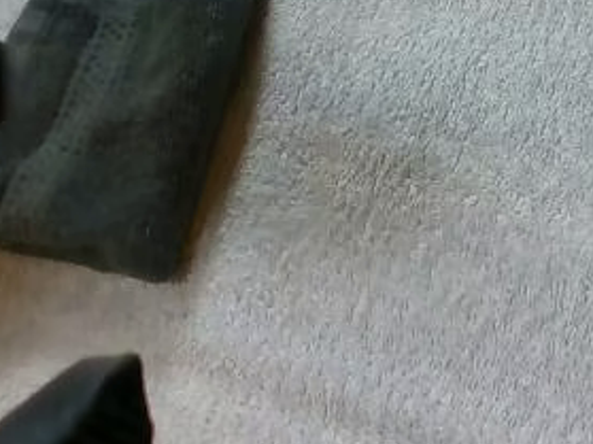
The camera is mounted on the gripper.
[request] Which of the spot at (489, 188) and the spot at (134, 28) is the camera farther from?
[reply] spot at (134, 28)
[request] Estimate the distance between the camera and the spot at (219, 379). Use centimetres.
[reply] 52.9
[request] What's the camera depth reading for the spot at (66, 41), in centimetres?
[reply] 60.3
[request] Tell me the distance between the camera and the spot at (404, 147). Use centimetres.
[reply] 50.8
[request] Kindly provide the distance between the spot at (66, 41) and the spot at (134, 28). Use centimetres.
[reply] 4.0
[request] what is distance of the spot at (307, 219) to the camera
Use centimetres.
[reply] 52.7
